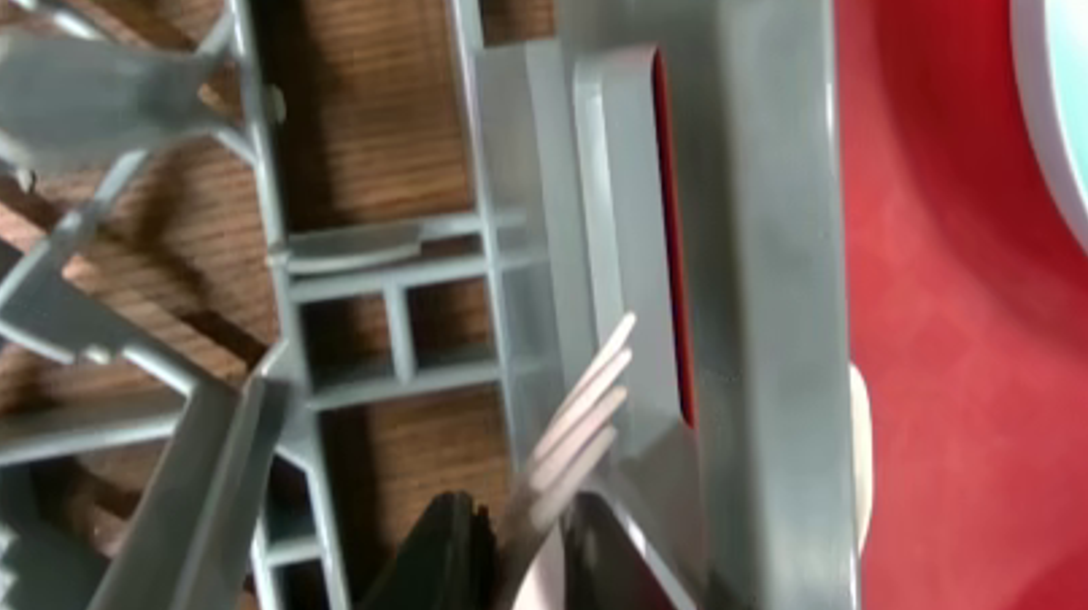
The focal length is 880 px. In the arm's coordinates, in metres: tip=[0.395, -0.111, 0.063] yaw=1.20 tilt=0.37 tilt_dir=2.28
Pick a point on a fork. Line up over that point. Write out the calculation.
Fork: at (568, 446)
Spot straight below the gripper: (519, 536)
Error right in the image ≈ 0.005 m
Error up in the image ≈ 0.008 m
Image right, in the arm's axes = (cos(yaw), sin(yaw)) = (cos(1.20), sin(1.20)) = (0.362, 0.932)
Image up, in the arm's axes = (-sin(yaw), cos(yaw)) = (-0.932, 0.362)
Move = error right * image right + error up * image up = 0.005 * (0.362, 0.932) + 0.008 * (-0.932, 0.362) = (-0.006, 0.008) m
Target = tip + move = (0.395, -0.111) + (-0.006, 0.008) = (0.389, -0.103) m
Distance to move = sqrt((-0.006)^2 + 0.008^2) = 0.010 m
Lined up before moving (within 0.02 m)? 0.010 < 0.02, so yes
